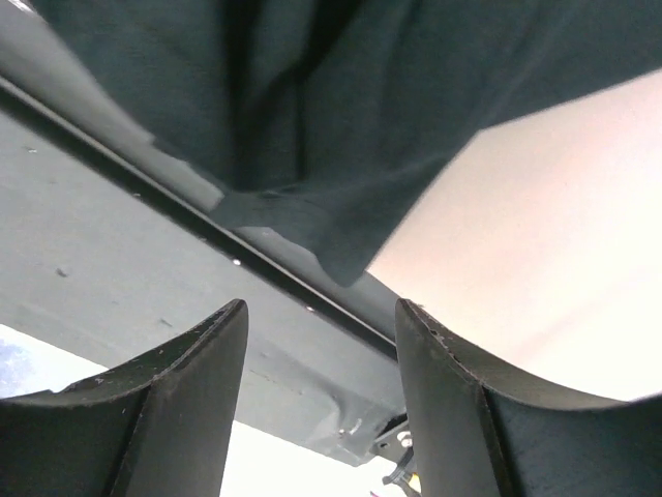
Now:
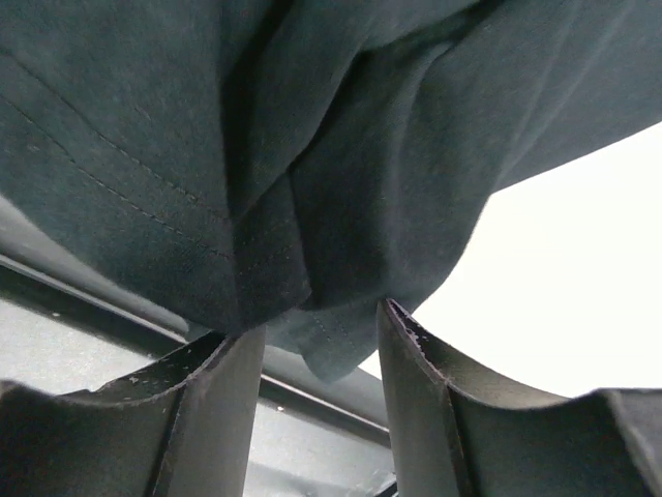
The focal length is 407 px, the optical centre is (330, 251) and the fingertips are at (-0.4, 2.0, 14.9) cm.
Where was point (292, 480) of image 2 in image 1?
[320, 380]
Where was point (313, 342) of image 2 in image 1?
[321, 243]
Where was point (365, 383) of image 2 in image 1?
[378, 292]
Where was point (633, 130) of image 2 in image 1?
out of view
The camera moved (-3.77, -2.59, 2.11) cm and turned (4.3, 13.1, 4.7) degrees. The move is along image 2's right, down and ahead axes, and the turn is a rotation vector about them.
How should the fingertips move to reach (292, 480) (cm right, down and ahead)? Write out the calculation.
Match in image 1: (320, 380)
Lens distortion: small
With the camera's turn undone = (320, 380) rotated by (-4.3, -13.1, -4.7) degrees = (236, 423)
Disparity in y = 423 - 480 = -57 px
Pixels from centre = 423 - 251 = 172 px
Depth = (focal length · move down - pixels from centre · move ahead) / disparity = (407 · (-2.59) - 172 · 2.11) / (-57) = (-1054.13 - 362.92) / (-57) = -1417.05 / (-57) = 24.9 cm
Right of the camera ≈ -2.4 cm
Down from the camera ≈ 14.2 cm
From the fingertips = (right, down, depth) - fingertips = (-2.4, 14.2, 24.9) - (-0.4, 2.0, 14.9) = (-2.0, 12.2, 10.0) cm
Between the fingers? no
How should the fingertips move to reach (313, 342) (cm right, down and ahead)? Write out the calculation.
Match in image 1: (321, 243)
Lens distortion: small
With the camera's turn undone = (321, 243) rotated by (-4.3, -13.1, -4.7) degrees = (226, 279)
Disparity in x = 226 - 313 = -87 px
Pixels from centre = 226 - 330 = -104 px
Depth = (focal length · move right - pixels from centre · move ahead) / disparity = (407 · (-3.77) - (-104) · 2.11) / (-87) = (-1534.39 - (-219.44)) / (-87) = -1314.95 / (-87) = 15.1 cm
Right of the camera = (x - centre x) · depth / focal length = (313 - 330) · 15.1 / 407 = -0.6 cm
Down from the camera = (y - centre y) · depth / focal length = (342 - 251) · 15.1 / 407 = 3.4 cm
From the fingertips = (right, down, depth) - fingertips = (-0.6, 3.4, 15.1) - (-0.4, 2.0, 14.9) = (-0.2, 1.4, 0.2) cm
Between the fingers? maybe
